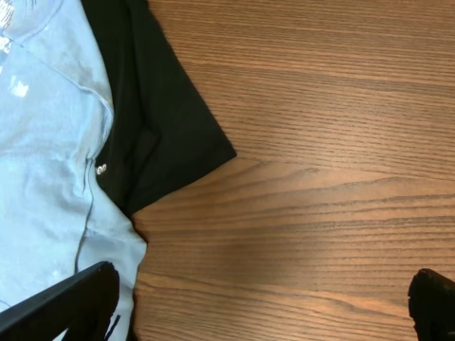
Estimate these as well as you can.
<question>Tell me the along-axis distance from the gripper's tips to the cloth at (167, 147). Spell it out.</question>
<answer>Twenty-one centimetres.</answer>
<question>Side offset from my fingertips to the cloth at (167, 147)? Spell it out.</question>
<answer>Ten centimetres to the left.</answer>
